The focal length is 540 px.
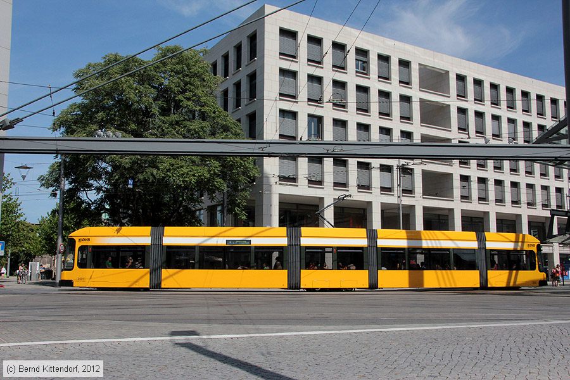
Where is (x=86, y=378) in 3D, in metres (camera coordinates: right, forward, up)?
(-2.31, 6.26, -2.19)

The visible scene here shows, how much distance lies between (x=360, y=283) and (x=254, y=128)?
19.4 metres

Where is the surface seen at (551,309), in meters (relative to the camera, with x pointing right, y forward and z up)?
(7.83, 15.84, -3.51)

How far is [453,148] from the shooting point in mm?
24500

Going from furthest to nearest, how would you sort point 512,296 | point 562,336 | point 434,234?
1. point 434,234
2. point 512,296
3. point 562,336

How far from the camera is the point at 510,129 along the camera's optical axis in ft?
173

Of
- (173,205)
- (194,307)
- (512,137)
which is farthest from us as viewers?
(512,137)

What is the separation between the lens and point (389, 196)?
44.1m

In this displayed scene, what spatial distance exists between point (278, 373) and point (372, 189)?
1475 inches

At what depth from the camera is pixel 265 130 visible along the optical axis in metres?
39.0

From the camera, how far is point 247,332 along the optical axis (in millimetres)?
10172

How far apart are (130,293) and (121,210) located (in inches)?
399

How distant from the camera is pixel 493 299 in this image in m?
19.9

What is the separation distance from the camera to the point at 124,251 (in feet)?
80.4

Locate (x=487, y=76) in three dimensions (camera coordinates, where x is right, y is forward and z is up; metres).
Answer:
(19.41, 51.66, 10.84)

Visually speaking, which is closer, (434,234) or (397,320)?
(397,320)

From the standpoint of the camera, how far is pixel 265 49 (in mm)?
39656

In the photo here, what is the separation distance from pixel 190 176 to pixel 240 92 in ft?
55.4

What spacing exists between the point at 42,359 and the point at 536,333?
849cm

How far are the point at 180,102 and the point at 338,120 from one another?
49.3 feet

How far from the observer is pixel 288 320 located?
12.3m

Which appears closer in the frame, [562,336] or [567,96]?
[562,336]

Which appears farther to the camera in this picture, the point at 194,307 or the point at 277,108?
the point at 277,108
